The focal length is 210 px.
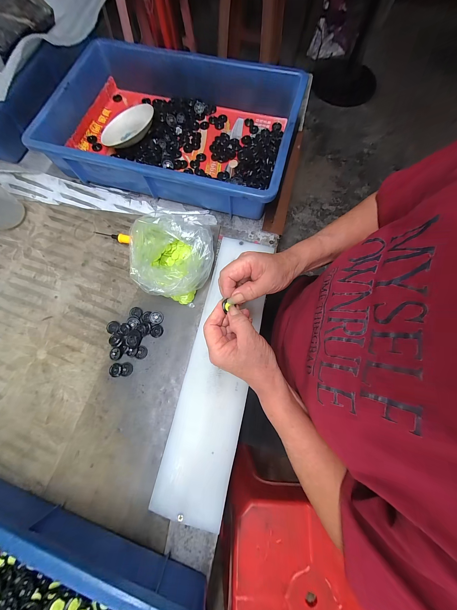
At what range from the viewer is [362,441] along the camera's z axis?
17.6 centimetres

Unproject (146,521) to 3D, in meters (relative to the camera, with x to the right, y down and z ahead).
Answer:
(-0.104, 0.275, 0.266)

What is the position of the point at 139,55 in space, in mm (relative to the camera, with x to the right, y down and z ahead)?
(-170, -476, 400)

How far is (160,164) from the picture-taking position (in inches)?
15.99

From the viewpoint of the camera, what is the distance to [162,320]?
1.102ft

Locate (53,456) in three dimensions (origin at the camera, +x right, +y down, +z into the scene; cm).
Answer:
(-23.9, 20.7, 28.6)

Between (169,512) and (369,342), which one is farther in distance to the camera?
(169,512)

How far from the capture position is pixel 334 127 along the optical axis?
1191mm

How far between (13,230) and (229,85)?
496 millimetres

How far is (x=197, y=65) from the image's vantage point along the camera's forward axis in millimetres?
393

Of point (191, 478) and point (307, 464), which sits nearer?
point (307, 464)

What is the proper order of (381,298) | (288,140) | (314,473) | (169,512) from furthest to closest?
(288,140), (169,512), (314,473), (381,298)

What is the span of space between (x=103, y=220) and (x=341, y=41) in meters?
1.87

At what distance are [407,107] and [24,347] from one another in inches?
75.71

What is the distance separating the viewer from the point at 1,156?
404 mm

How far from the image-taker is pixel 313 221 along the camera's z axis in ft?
3.62

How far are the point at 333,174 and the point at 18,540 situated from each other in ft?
5.06

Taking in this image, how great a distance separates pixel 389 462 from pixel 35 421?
0.42 m

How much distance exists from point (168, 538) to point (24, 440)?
0.772ft

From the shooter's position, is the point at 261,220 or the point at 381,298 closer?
the point at 381,298

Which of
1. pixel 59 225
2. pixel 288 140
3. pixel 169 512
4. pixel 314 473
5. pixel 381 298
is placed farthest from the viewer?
pixel 59 225

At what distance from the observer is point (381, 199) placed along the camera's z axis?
0.28 meters

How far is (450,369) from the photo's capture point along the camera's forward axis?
13.0cm
